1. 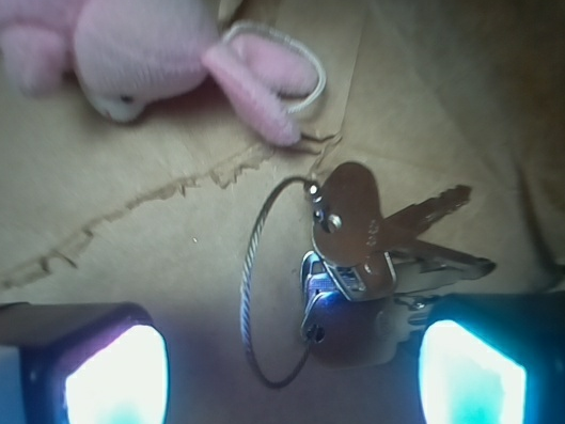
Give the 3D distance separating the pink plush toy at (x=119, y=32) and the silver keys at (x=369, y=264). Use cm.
8.6

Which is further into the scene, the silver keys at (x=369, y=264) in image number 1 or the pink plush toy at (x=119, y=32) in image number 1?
silver keys

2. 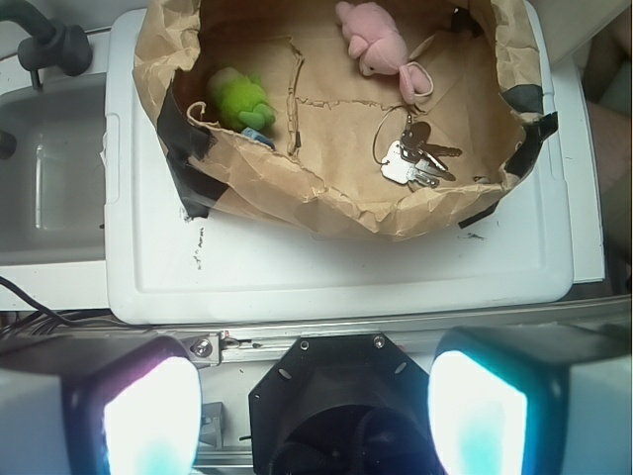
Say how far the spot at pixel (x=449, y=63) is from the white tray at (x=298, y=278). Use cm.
23.1

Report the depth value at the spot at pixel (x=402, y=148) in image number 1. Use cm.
11.1

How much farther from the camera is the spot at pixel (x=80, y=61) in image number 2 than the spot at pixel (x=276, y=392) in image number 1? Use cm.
19.2

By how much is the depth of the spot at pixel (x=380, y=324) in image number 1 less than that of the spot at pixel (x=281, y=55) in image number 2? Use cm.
18.0

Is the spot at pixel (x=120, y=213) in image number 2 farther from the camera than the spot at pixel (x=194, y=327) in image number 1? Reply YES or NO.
YES

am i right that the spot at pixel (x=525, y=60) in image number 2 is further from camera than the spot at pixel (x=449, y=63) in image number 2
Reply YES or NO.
NO

